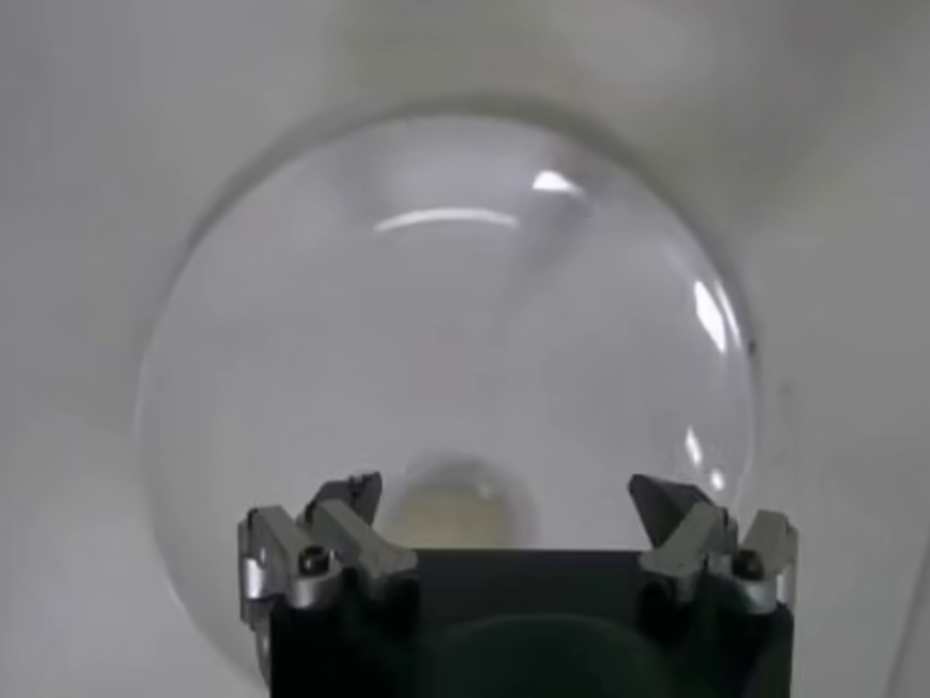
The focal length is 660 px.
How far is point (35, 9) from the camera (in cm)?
31.5
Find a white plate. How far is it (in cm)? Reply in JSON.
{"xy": [451, 323], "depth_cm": 35.0}
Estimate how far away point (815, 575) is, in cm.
39.1
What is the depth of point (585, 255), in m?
0.356
